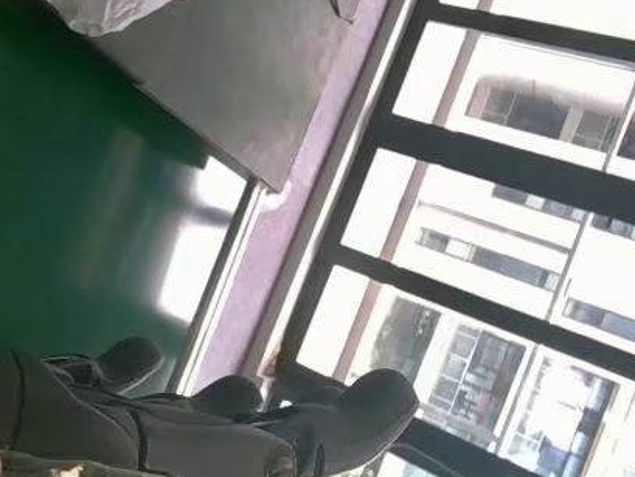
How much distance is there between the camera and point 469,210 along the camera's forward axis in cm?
249.3

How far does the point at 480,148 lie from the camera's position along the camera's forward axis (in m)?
2.499

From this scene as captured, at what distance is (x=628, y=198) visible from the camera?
2365 millimetres

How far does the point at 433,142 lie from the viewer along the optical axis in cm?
253.8

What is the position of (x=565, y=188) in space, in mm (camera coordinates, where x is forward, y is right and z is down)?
(2422, 844, -173)

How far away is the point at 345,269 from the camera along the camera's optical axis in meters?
2.540

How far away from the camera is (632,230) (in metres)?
2.346

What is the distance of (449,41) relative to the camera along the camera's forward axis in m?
2.677

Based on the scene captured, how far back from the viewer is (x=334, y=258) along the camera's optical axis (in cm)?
254.4

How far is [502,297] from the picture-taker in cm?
240.0
